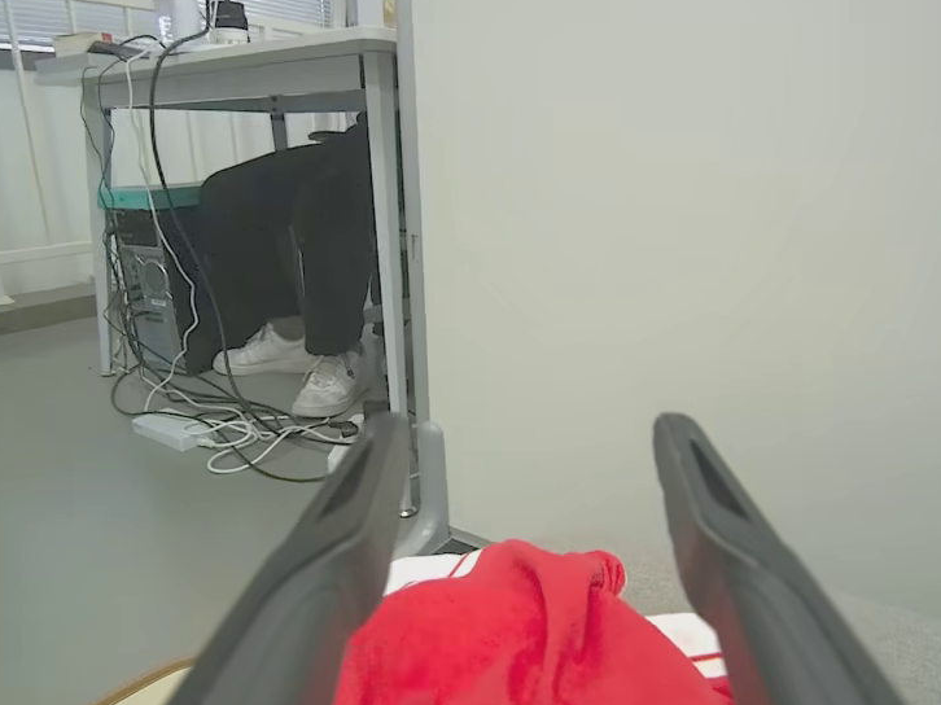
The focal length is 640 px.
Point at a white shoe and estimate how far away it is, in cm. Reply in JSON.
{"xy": [337, 382], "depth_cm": 149.1}
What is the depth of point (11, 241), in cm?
212.0
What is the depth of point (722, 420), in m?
0.683
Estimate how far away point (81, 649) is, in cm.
85.4
